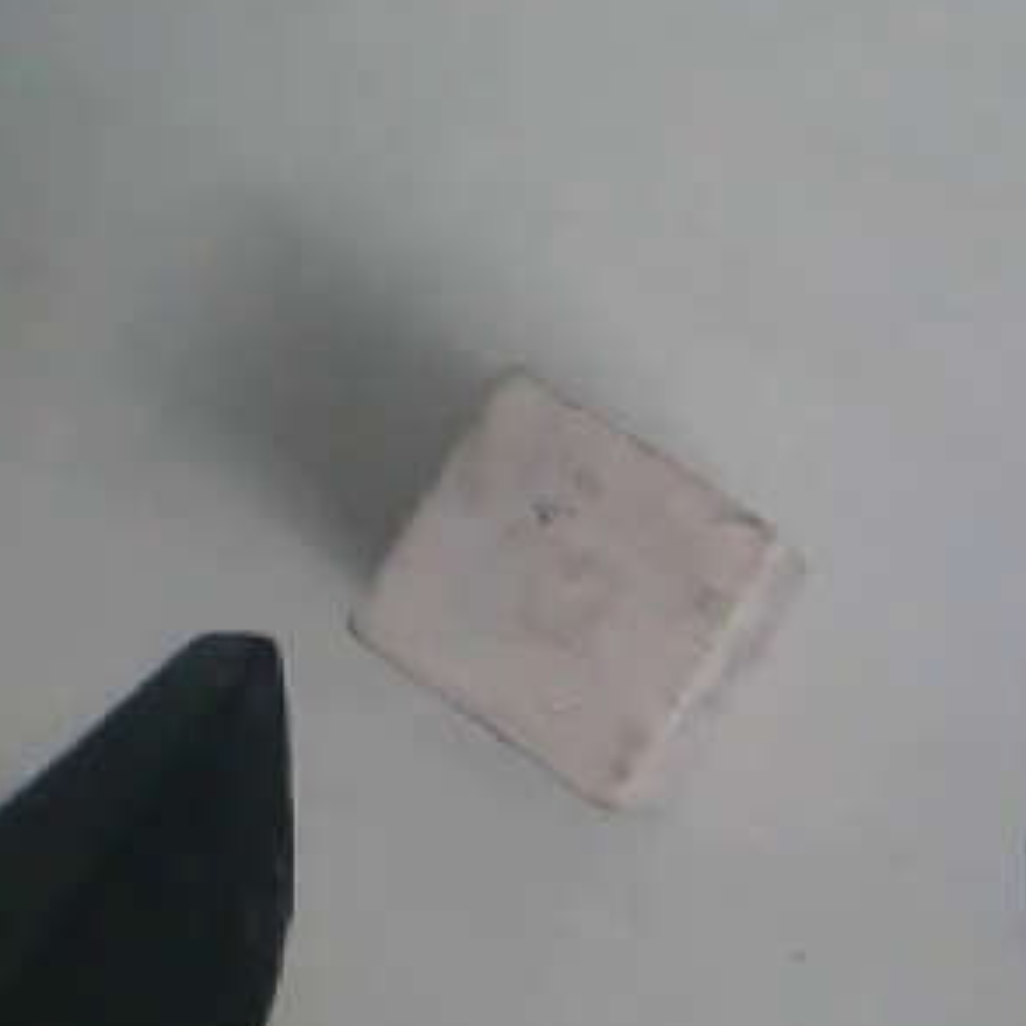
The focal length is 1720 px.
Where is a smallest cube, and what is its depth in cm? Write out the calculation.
Position in the image: (576, 586)
Opposite edges: (426, 501), (725, 689)
Span in the image = √((725 - 426)² + (689 - 501)²) = 353 px
Real span ≈ 4.3 cm
Depth = focal length × real span / span in the image = 1720 × 4.3 / 353 = 21.0 cm
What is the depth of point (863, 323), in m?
0.248
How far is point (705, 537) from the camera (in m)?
0.204
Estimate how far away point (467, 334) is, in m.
0.258
